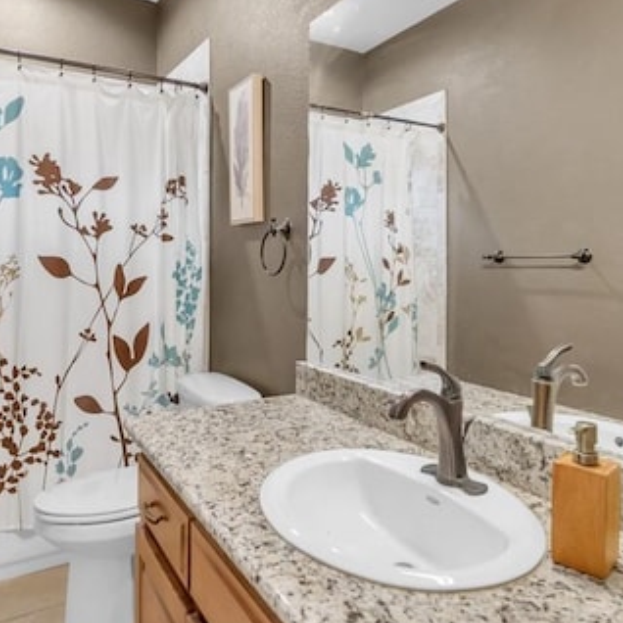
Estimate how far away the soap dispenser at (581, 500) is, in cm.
67.1
